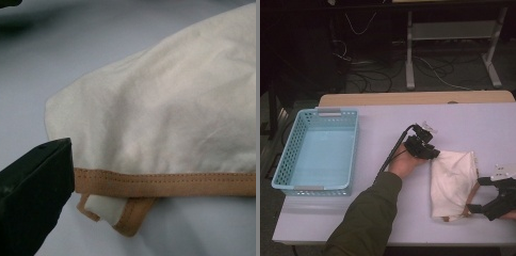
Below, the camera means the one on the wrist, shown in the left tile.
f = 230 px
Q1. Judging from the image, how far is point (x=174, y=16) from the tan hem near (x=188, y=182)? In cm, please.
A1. roughly 16 cm

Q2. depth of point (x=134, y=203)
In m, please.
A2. roughly 0.13 m

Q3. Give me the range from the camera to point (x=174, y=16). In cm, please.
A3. roughly 21 cm

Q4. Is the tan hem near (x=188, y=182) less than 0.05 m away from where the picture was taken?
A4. no

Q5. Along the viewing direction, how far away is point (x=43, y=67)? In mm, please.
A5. roughly 230 mm

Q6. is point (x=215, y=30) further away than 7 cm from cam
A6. yes

